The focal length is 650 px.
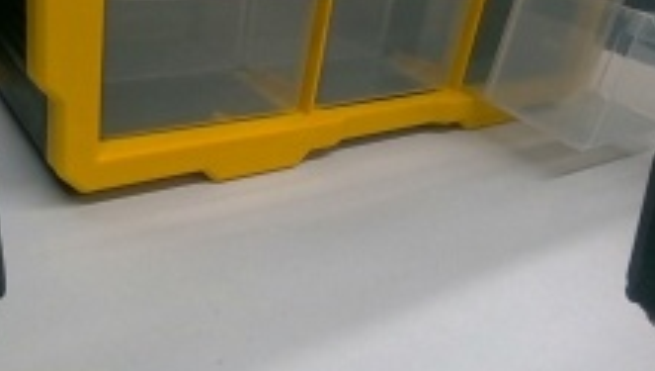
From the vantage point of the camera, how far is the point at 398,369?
232 mm

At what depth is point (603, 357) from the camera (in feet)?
0.852

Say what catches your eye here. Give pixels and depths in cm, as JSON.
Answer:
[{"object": "organizer", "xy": [75, 57], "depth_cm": 23.8}, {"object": "pulled-out drawer", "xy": [614, 57], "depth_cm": 34.5}]

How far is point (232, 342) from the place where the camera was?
22.6 cm

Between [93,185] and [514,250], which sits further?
[514,250]

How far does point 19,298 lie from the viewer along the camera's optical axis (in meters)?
0.221

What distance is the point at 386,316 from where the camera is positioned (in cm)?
25.6

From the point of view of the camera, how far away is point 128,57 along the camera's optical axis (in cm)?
26.8

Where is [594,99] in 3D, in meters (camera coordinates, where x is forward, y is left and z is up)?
(0.359, -0.142, 0.047)

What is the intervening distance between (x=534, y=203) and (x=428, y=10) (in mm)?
122

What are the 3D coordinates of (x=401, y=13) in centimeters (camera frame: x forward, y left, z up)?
(35.8, -4.1, 9.6)

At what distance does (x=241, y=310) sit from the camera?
0.241 meters

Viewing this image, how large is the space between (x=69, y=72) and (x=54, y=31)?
1.8 cm

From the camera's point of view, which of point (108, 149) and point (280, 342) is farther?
point (108, 149)

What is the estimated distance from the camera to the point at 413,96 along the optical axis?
1.304ft

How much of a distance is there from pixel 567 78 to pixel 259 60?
0.173 metres

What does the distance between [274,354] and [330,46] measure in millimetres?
173

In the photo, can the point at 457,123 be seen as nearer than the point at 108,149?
No
